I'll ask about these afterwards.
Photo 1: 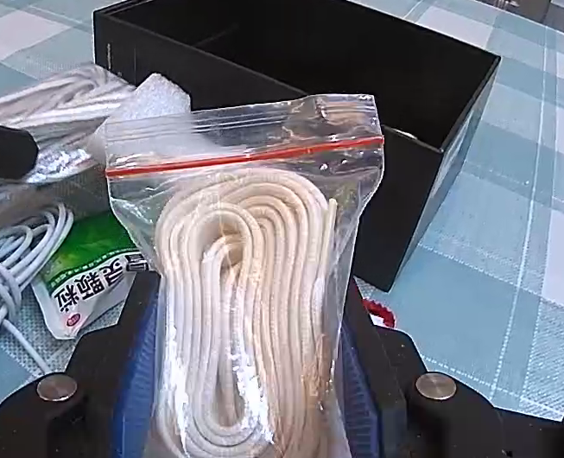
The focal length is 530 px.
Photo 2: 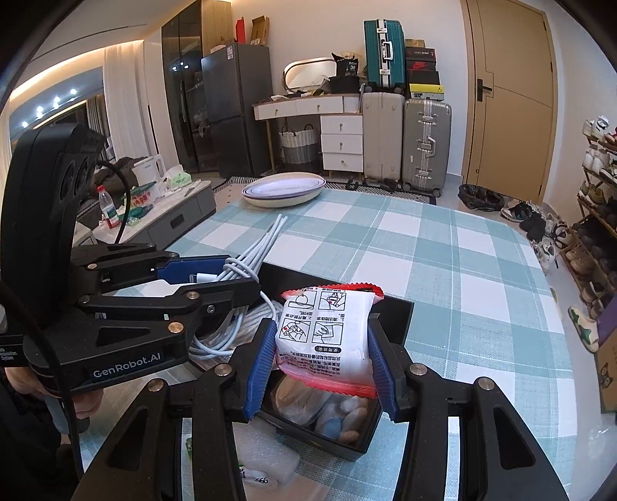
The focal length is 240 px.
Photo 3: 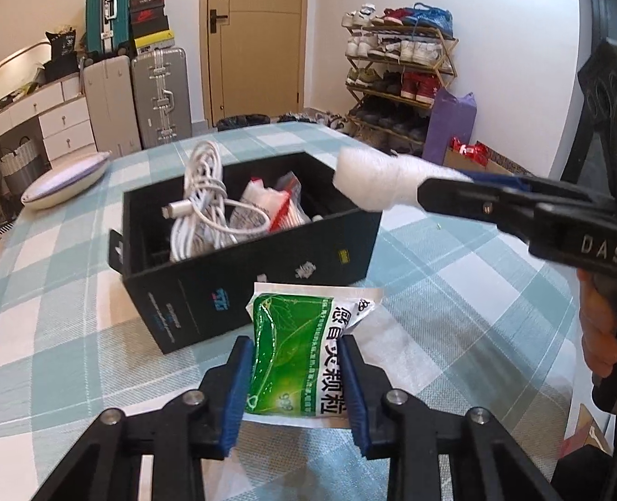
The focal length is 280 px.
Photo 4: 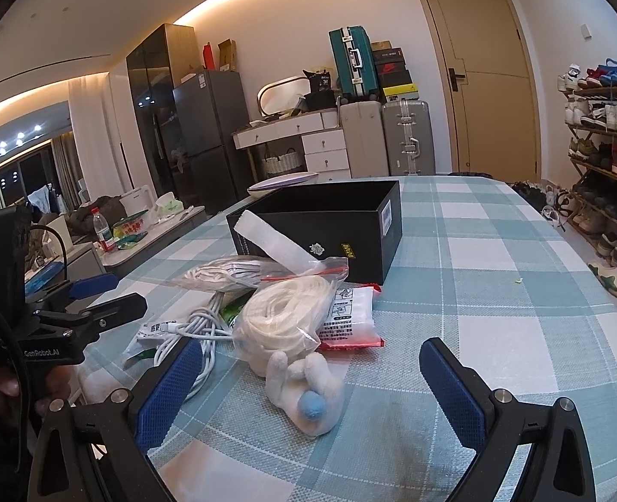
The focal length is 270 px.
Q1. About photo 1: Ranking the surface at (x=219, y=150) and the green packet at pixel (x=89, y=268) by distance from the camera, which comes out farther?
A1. The green packet at pixel (x=89, y=268)

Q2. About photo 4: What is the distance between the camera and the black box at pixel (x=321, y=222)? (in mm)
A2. 243 millimetres

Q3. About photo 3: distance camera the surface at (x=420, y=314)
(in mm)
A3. 215 millimetres

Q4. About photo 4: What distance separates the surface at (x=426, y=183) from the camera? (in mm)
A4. 557 millimetres

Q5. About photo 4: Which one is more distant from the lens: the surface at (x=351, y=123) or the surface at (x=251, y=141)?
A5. The surface at (x=251, y=141)

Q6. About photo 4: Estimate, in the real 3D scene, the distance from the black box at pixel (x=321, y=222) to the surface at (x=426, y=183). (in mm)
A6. 429 millimetres

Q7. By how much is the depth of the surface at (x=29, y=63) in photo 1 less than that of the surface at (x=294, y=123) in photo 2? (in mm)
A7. 1694 millimetres

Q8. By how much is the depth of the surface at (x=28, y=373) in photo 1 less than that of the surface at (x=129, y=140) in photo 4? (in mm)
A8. 2458 millimetres

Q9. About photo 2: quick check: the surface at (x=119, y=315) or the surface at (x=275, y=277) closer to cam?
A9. The surface at (x=119, y=315)

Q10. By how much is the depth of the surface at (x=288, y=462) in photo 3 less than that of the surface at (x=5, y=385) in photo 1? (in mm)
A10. 43 millimetres

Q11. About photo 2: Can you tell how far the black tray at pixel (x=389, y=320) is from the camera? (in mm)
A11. 186 millimetres

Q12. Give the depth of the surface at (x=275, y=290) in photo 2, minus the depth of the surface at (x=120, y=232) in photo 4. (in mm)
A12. -890 millimetres

